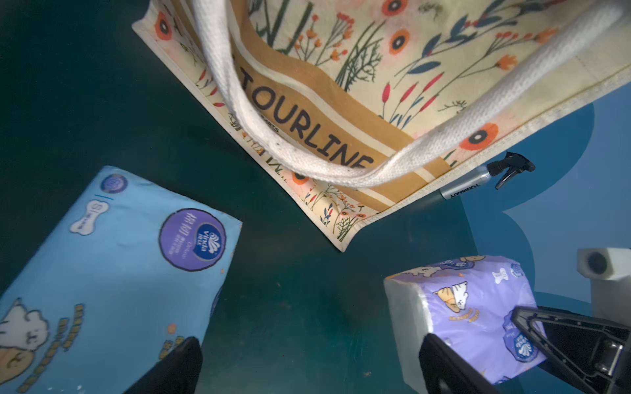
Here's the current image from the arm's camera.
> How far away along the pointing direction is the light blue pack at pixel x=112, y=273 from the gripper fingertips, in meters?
0.03 m
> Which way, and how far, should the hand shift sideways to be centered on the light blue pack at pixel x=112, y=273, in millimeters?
115 mm to the left
